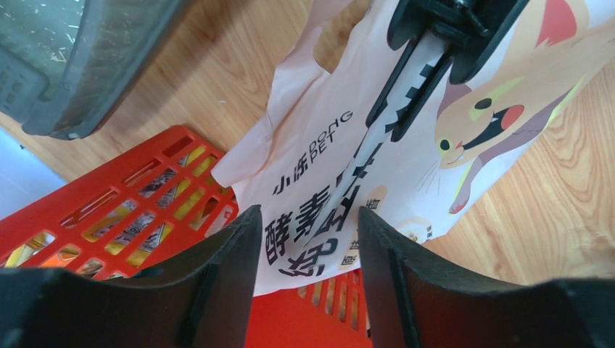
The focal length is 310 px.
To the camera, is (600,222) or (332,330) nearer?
(332,330)

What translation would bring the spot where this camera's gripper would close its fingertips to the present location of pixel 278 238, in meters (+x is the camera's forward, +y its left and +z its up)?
(0.009, 0.016, -0.014)

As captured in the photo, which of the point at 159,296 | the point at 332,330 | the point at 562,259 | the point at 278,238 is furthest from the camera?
the point at 562,259

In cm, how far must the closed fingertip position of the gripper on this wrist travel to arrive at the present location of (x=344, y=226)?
1.8

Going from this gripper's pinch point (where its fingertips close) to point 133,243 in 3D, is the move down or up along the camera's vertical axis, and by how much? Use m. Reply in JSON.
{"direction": "down", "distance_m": 0.028}

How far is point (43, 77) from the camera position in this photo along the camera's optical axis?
24.3 cm

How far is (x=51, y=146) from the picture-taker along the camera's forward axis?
15.62 inches

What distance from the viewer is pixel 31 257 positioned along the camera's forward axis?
17.3cm

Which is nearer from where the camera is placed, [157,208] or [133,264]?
[133,264]

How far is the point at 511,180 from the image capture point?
28.3 centimetres

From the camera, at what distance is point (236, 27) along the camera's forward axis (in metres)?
0.256

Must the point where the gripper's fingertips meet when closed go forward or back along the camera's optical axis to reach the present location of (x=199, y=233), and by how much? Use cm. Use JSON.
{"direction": "forward", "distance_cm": 9.7}

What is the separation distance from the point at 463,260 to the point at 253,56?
12.24 inches

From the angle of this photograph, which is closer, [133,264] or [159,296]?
[159,296]

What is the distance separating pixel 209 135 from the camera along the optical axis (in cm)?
32.8

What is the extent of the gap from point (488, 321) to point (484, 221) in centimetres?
32.1

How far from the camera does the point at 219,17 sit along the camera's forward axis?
25.3cm

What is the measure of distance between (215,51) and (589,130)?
31.1 centimetres

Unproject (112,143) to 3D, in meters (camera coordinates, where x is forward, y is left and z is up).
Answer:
(0.367, 0.237, 0.040)

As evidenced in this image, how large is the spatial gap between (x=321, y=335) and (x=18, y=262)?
0.208 metres

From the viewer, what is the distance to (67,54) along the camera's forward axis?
0.963 ft

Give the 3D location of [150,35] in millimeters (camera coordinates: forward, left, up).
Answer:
(203, 106, 92)

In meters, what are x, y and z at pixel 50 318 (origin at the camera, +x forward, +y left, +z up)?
(0.032, 0.027, -0.014)

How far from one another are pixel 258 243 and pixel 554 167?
281mm

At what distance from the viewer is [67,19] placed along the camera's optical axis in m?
0.281

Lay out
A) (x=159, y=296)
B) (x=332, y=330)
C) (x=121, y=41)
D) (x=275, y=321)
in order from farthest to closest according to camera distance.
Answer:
1. (x=332, y=330)
2. (x=275, y=321)
3. (x=121, y=41)
4. (x=159, y=296)
